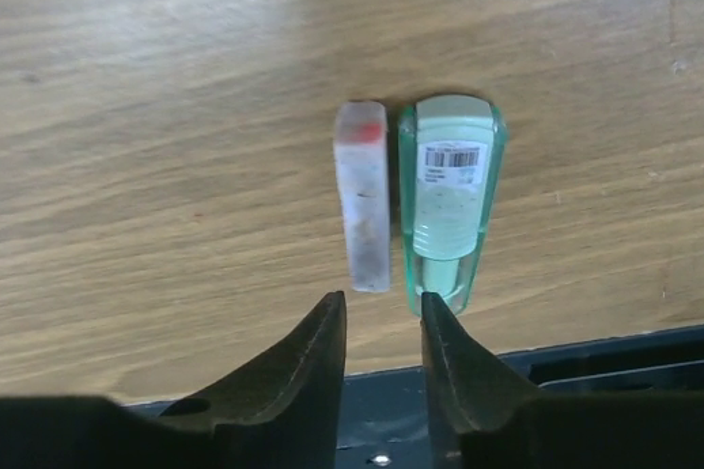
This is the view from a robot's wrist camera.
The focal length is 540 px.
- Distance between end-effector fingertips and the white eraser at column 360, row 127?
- Roughly 5.1 cm
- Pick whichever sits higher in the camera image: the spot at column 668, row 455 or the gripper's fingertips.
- The gripper's fingertips
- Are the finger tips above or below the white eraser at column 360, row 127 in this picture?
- Below
